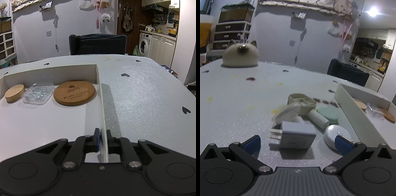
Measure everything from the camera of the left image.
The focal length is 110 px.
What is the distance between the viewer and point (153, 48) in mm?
2038

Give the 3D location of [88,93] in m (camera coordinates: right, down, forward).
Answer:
(-0.021, -0.009, 0.239)

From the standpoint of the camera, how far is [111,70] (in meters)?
0.37

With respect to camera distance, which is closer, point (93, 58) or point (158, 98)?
point (158, 98)

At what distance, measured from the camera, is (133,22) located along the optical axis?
249.8 centimetres

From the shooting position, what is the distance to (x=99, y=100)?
0.22 metres

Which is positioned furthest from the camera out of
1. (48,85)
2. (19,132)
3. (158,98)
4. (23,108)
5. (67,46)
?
(67,46)

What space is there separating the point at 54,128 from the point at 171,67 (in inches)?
77.08

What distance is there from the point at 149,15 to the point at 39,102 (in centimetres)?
356.0

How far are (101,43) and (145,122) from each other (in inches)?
23.47

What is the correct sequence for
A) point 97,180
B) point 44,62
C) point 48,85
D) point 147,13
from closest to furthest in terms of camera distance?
point 97,180
point 48,85
point 44,62
point 147,13

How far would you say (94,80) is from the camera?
0.29 m

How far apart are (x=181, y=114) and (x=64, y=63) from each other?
447mm

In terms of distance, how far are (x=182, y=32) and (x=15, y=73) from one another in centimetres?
189.7

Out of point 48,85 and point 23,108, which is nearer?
point 23,108

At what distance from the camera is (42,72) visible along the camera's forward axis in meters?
0.28

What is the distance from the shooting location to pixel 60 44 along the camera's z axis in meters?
1.03

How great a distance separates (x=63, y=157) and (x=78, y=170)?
25mm

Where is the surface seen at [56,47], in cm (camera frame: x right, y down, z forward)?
(-43.4, -53.5, 103.7)

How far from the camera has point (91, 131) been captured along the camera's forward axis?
170mm

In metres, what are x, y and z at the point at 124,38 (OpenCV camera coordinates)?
(0.160, -0.382, 0.630)

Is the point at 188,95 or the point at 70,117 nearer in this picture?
the point at 70,117

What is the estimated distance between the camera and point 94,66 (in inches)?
10.83
